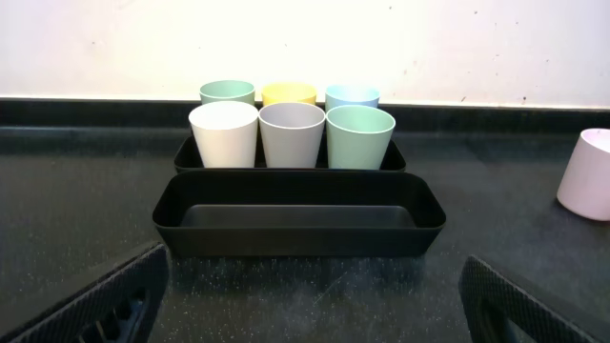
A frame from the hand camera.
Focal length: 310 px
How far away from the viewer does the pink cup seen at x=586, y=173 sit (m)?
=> Maybe 0.325 m.
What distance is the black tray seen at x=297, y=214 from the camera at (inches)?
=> Estimated at 13.2 in.
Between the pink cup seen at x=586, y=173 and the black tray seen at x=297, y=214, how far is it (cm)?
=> Roughly 31.0 cm in a straight line.
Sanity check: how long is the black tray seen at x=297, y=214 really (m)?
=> I'd say 0.266 m.
